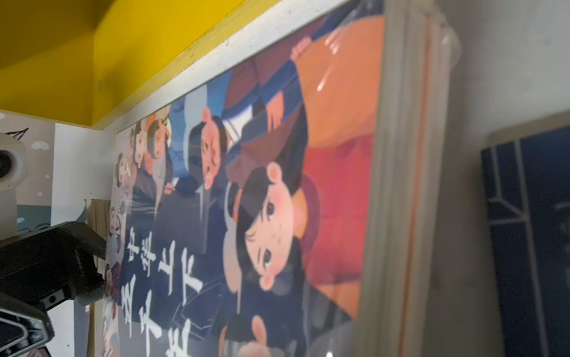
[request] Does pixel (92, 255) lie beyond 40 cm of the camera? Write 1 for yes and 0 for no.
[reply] 0
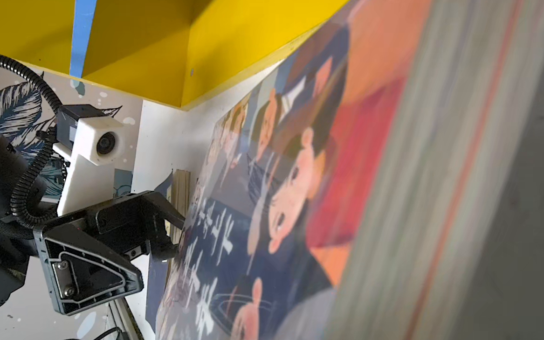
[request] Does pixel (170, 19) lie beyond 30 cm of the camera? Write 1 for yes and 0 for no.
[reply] 1
